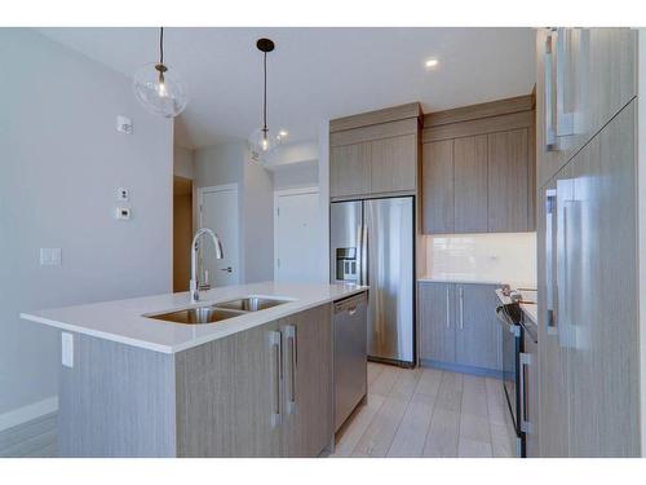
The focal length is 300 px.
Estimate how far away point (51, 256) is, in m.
2.159
